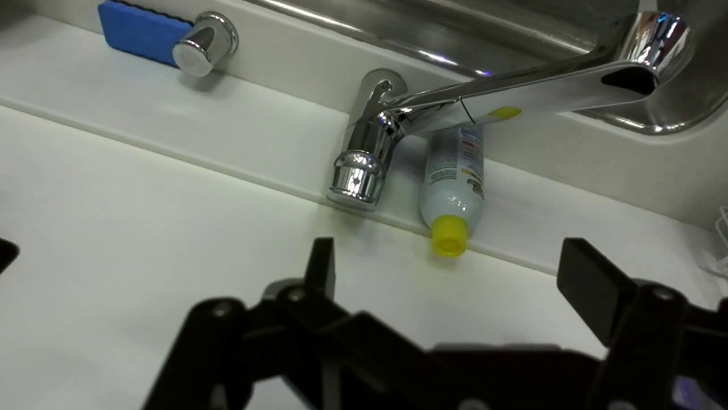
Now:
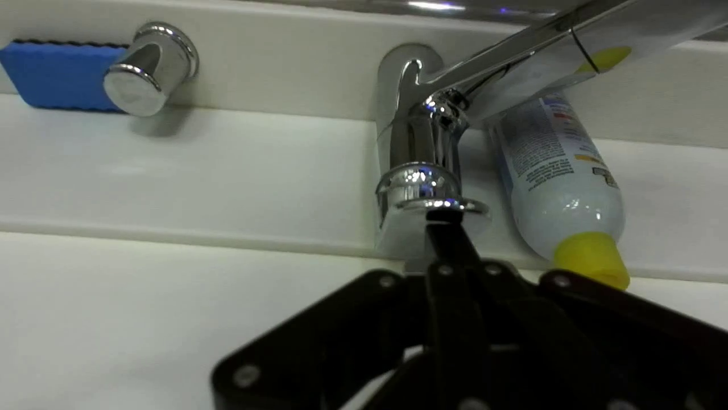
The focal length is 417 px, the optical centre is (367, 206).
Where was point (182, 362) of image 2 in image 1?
[197, 235]
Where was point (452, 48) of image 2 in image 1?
[415, 80]
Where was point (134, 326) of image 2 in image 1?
[170, 209]
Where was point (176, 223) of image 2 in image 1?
[203, 154]
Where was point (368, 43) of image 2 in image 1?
[358, 62]
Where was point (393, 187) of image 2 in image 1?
[345, 162]
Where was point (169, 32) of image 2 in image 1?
[222, 20]
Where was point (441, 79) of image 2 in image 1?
[392, 103]
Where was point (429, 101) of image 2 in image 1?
[381, 115]
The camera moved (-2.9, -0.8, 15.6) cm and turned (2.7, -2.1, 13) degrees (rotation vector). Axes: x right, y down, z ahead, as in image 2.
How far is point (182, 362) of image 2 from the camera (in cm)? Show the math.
Match in image 1: (197, 235)
Lens distortion: small
With the camera's turn undone = (197, 235) rotated by (-2.7, 2.1, -13) degrees = (226, 290)
Disparity in y = 290 - 362 = -72 px
Pixels from centre = 290 - 206 = 84 px
Depth = (focal length * move down - pixels from centre * move ahead) / disparity = (417 * (-0.8) - 84 * 15.6) / (-72) = (-333.6 - 1310.4) / (-72) = -1644 / (-72) = 22.8 cm
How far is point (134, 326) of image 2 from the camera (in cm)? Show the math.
Match in image 1: (170, 209)
Lens distortion: small
With the camera's turn undone = (170, 209) rotated by (-2.7, 2.1, -13) degrees = (195, 270)
Disparity in x = 195 - 134 = 61 px
Pixels from centre = 195 - 367 = -172 px
Depth = (focal length * move right - pixels from centre * move ahead) / disparity = (417 * (-2.9) - (-172) * 15.6) / 61 = (-1209.3 - (-2683.2)) / 61 = 1473.9 / 61 = 24.2 cm
